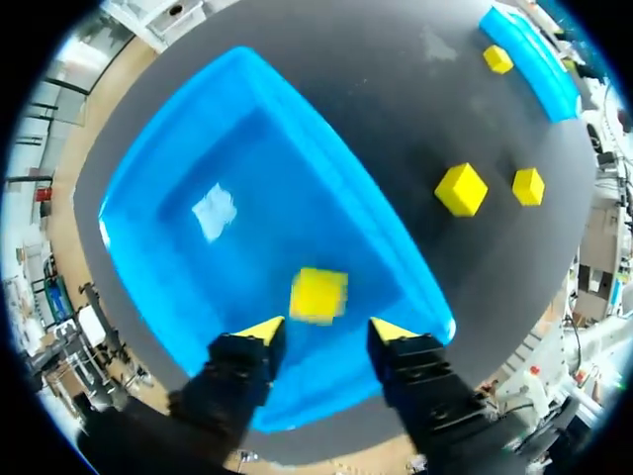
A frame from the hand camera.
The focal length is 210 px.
<question>whether the point at (x=239, y=109) is farther from the viewer than the point at (x=437, y=246)</question>
<answer>no</answer>
<question>whether the point at (x=253, y=107) is farther from the viewer than the point at (x=375, y=193)</question>
<answer>yes</answer>
<question>How far apart are the point at (x=234, y=95) and the point at (x=218, y=91) in real space, point to point, in mm?</question>
<answer>17 mm</answer>
<question>how about the point at (x=234, y=95), is it farther than 200 mm from the camera</question>
<answer>no</answer>
